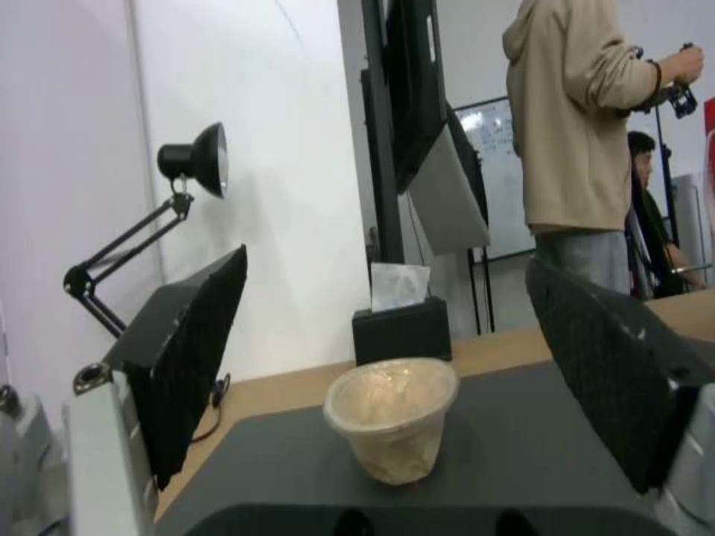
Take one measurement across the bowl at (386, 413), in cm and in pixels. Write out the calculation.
True size ~ 13.7 cm
Endpoints: (327, 395), (442, 430)
Size in the image = sqrt((442 - 327)**2 + (430 - 395)**2) = 120 px
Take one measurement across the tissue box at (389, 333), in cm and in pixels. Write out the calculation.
True size ~ 19.4 cm
Endpoints: (354, 337), (448, 328)
Size in the image = sqrt((448 - 354)**2 + (337 - 328)**2) = 94 px
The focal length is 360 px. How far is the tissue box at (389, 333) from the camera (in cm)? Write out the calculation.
Distance from the camera = focal length * true size / size in the image = 360 * 19.4 / 94 = 74.3 cm
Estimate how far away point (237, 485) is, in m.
0.44
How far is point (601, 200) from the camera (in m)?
1.19
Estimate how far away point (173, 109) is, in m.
0.93
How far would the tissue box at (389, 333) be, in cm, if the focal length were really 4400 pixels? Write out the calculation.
Distance from the camera = focal length * true size / size in the image = 4400 * 19.4 / 94 = 908.1 cm
